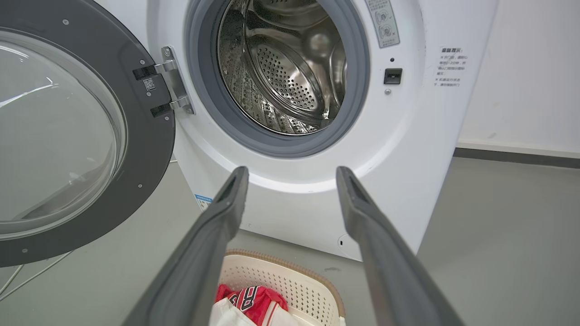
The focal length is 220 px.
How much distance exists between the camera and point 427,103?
0.303m

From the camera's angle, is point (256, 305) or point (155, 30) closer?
point (155, 30)

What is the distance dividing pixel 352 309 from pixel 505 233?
0.500 m

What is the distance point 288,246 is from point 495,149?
33.82 inches

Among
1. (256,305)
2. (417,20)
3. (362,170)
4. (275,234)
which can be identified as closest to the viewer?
(417,20)

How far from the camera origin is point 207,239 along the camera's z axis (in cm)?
7.5

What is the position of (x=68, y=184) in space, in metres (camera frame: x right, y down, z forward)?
(-0.377, 0.040, 0.374)

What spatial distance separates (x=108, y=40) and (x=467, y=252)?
0.921 metres

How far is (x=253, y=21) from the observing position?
2.365ft

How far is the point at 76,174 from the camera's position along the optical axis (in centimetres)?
37.7

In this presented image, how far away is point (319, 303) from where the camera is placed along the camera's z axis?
18.01 inches

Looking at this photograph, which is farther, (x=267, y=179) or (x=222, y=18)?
(x=267, y=179)

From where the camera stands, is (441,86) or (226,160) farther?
(226,160)

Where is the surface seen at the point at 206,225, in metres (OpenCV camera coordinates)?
(-0.028, 0.023, 0.079)

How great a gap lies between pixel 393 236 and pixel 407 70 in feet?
1.008

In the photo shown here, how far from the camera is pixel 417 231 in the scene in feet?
1.443

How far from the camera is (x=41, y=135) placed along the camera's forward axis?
32.9cm

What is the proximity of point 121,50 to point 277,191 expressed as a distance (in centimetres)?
39.8

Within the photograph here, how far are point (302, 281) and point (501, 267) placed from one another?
0.517m

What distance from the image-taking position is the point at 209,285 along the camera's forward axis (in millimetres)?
68

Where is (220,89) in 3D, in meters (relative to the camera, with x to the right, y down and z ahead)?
(-0.148, -0.159, 0.496)

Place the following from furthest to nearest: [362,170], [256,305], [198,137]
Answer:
[198,137] > [256,305] > [362,170]

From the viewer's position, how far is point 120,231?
806 mm
